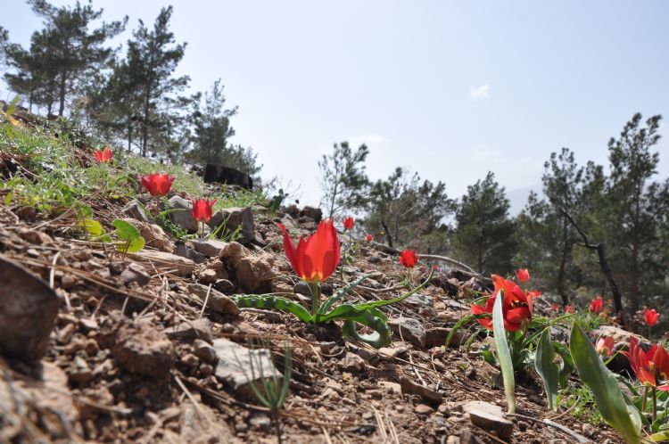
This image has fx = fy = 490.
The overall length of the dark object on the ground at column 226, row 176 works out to 237 mm.
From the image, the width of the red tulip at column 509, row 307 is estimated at 87 mm.
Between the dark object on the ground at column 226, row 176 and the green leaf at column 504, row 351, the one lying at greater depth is the dark object on the ground.
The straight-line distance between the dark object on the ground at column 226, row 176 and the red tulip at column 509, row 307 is 1746 mm.
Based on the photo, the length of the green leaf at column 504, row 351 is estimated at 136 mm.
